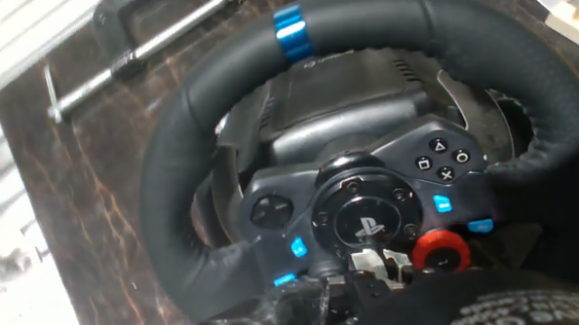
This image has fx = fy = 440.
camera to pixel column 162, row 150 distance pls
I need it in cm.
=> about 23.5 cm
Find the depth of pixel column 190, row 113. I need it in cm.
=> about 22.5 cm
Tell me which of pixel column 84, row 100 and pixel column 462, row 148 is more distant from the lens.
=> pixel column 84, row 100
